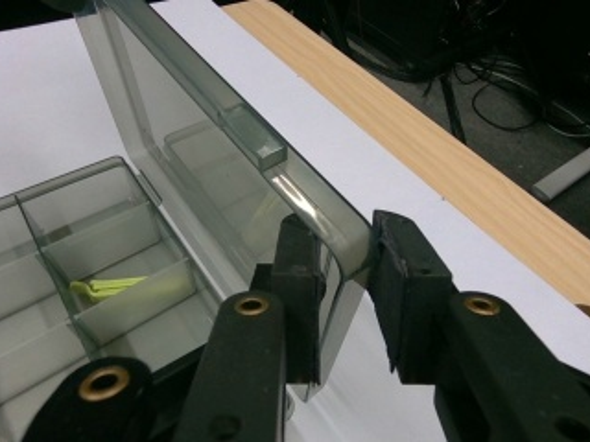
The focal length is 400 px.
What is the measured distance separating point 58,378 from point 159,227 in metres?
0.102

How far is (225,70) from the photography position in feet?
1.346

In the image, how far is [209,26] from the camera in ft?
1.506

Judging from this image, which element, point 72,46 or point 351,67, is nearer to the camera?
point 72,46

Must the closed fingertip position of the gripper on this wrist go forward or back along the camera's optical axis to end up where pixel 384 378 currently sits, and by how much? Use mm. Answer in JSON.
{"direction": "forward", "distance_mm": 124}

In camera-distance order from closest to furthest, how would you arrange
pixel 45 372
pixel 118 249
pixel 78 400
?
pixel 78 400 < pixel 45 372 < pixel 118 249

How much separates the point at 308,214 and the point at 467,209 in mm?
305

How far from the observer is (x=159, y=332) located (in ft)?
0.792

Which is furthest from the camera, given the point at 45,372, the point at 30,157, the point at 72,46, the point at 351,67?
the point at 351,67

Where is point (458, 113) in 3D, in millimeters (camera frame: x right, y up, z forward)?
(618, 409, 1489)

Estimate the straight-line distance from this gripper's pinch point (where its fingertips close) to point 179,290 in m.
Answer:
0.159

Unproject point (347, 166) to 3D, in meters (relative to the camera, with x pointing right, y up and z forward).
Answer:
(0.045, 0.047, 0.343)

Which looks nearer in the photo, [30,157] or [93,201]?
[93,201]

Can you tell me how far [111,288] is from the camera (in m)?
0.242

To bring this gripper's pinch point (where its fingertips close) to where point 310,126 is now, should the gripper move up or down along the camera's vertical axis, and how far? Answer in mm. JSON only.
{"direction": "up", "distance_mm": 94}

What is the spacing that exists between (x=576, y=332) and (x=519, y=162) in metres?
1.273

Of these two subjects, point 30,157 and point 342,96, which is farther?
point 342,96

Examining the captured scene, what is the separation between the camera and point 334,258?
8.7 cm

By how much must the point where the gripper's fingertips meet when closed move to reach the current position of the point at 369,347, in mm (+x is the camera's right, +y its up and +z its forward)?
(33, -72, 135)

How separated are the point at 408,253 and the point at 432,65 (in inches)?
63.51

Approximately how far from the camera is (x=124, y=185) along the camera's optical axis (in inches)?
11.32

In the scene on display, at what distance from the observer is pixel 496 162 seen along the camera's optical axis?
1.348m

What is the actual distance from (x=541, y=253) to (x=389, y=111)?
205mm

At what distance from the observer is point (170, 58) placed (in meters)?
0.121

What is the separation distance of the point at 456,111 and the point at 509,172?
31.1cm

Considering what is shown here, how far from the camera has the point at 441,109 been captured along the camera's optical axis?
1494 millimetres

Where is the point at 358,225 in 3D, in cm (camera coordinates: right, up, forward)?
(1.4, -0.1, 8.9)
